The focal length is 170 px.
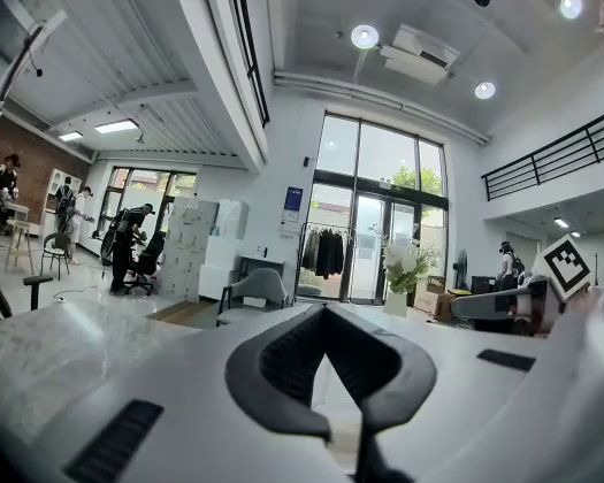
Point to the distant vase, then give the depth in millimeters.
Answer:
(396, 296), 433 millimeters

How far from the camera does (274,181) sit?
327.2 cm

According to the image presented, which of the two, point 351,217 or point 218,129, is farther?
point 351,217

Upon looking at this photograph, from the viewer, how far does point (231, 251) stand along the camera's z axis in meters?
2.730

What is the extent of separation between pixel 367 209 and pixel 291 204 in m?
1.641

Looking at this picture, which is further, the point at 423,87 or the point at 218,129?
the point at 423,87

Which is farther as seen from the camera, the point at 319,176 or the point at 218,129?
the point at 319,176

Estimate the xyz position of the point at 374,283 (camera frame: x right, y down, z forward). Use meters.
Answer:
(1.507, 0.915, 3.468)

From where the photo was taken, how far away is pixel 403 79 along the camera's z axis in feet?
9.407

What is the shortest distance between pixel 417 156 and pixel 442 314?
12.352 ft

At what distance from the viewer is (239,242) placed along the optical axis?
2.952 m

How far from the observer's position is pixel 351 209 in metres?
3.497

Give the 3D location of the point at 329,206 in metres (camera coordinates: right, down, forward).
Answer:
(0.563, -0.720, 3.489)

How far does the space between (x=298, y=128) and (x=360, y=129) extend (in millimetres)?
1580

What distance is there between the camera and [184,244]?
9.131 ft

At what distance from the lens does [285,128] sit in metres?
3.337

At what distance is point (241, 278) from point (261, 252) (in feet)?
1.920

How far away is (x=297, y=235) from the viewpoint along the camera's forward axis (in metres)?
3.225
